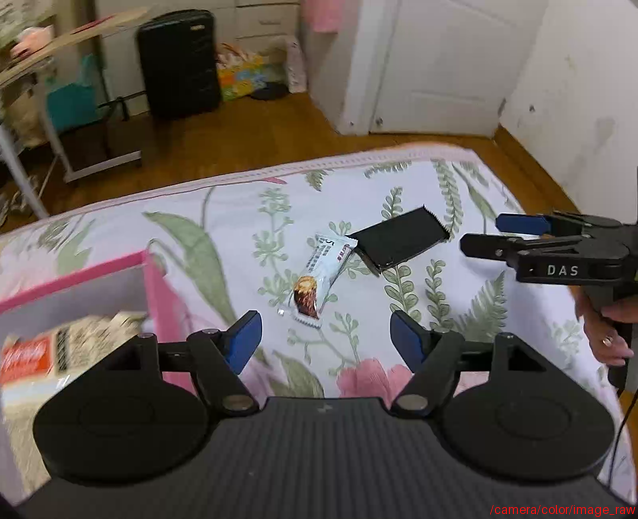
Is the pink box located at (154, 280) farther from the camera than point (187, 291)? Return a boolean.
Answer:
false
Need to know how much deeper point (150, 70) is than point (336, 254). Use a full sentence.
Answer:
Taking point (336, 254) as the reference, point (150, 70) is farther away by 68.4 centimeters.
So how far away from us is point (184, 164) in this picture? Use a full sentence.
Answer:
Measured from the camera, point (184, 164) is 108.3 centimeters away.
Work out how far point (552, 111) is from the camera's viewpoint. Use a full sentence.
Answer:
Along the camera's viewing axis, point (552, 111) is 108.8 centimeters out.
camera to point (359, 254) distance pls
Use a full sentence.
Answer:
The photo places point (359, 254) at a depth of 34.7 centimeters.
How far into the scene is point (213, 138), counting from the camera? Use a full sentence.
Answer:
The camera sees point (213, 138) at a depth of 120.0 centimeters.
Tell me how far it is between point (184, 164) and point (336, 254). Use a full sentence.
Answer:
The Euclidean distance from point (184, 164) to point (336, 254) measures 101.7 centimeters.
